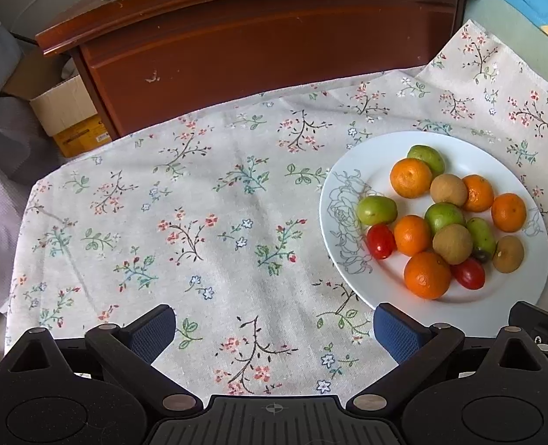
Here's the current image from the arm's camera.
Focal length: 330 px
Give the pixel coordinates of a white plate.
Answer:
(529, 277)
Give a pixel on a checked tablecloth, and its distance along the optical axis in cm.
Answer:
Checked tablecloth not visible.
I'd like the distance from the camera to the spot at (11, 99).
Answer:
35.1 cm.
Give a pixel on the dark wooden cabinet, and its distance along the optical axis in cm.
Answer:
(256, 24), 28.2 cm
